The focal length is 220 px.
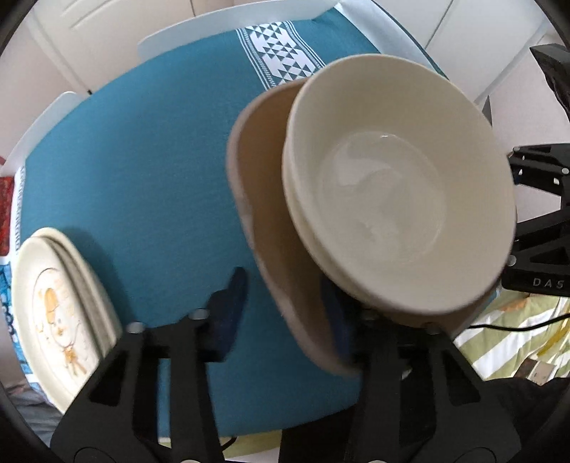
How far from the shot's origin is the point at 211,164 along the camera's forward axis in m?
0.153

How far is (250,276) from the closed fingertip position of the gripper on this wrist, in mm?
22

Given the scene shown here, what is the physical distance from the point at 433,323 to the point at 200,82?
0.259 metres

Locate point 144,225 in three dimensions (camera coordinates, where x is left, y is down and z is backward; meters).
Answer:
(0.103, -0.002, -0.140)

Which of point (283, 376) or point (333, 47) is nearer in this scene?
point (283, 376)

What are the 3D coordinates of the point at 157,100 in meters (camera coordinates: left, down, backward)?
(0.127, -0.130, -0.166)

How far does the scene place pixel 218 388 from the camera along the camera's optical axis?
11.5 centimetres

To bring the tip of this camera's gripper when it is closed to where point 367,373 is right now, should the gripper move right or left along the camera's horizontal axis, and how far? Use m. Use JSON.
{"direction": "right", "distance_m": 0.026}

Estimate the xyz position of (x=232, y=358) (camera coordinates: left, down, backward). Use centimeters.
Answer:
(3.3, 8.4, -12.1)

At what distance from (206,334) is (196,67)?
0.247 m

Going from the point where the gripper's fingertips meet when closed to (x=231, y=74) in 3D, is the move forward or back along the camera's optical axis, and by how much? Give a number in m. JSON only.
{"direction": "forward", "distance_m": 0.046}

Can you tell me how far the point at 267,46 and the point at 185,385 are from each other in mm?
292

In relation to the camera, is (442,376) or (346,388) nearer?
(442,376)

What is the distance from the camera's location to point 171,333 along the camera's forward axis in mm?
70

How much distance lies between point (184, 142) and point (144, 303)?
0.420ft

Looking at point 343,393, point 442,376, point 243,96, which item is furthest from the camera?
point 243,96

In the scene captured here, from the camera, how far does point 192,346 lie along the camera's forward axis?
0.062 meters

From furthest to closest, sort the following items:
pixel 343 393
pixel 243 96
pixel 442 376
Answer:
pixel 243 96, pixel 343 393, pixel 442 376

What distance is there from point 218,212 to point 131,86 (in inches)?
8.08

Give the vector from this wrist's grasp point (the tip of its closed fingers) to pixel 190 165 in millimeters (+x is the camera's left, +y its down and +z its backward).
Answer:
(71, -83, -22)

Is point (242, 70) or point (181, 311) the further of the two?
point (242, 70)

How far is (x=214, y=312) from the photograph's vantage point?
8.0 centimetres

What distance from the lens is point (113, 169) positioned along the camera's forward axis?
14.8 cm

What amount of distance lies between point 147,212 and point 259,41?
0.227 meters

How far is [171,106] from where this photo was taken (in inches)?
6.50

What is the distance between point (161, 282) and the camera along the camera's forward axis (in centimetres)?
13.1

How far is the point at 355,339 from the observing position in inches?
2.63
